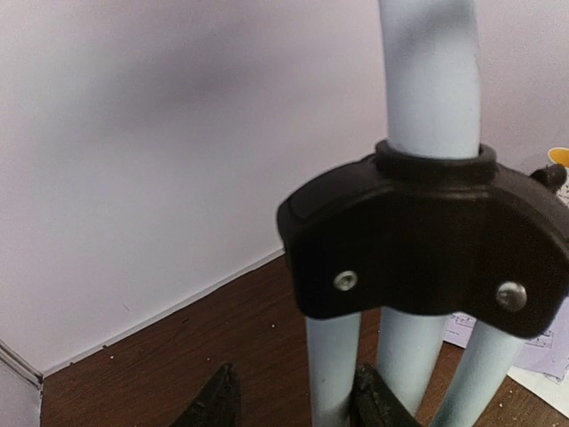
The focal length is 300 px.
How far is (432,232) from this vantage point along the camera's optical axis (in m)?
0.047

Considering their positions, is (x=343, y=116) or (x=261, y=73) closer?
(x=261, y=73)

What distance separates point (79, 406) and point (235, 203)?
1.519 feet

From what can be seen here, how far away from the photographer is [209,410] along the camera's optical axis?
0.206 feet

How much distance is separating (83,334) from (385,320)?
24.32 inches

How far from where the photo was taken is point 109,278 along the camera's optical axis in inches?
17.75

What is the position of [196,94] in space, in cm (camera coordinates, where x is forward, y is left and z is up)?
(40.3, 14.2, 19.0)

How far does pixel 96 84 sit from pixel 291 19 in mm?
316

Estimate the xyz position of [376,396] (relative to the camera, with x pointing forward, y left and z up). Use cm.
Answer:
(6.9, -2.3, -4.7)

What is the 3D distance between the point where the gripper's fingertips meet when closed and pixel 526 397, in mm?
337

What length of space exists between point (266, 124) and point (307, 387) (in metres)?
0.394

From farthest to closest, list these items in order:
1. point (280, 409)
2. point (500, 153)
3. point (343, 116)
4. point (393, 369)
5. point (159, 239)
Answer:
point (500, 153) → point (343, 116) → point (159, 239) → point (280, 409) → point (393, 369)

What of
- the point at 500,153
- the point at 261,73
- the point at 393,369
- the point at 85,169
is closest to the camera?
the point at 393,369

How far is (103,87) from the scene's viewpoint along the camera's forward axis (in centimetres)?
33.7

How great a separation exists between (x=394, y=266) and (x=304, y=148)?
486 mm

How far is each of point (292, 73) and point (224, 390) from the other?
1.563ft

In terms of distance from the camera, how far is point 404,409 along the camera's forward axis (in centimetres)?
6.2

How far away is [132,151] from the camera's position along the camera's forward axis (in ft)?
1.292

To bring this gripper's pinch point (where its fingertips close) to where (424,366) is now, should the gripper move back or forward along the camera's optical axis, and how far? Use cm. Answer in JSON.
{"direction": "back", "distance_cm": 2.3}

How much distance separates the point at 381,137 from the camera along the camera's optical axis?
58.7cm

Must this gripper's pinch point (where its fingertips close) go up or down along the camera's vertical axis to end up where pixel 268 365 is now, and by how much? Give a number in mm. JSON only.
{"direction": "down", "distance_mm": 141}

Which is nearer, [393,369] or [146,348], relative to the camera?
[393,369]

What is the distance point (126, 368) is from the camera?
41.3 cm

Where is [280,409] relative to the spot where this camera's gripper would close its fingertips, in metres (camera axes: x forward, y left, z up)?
(0.227, 0.016, -0.177)

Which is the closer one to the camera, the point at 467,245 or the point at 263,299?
the point at 467,245

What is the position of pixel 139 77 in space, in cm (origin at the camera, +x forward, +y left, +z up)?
(35.5, 21.8, 20.6)

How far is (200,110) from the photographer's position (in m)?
0.416
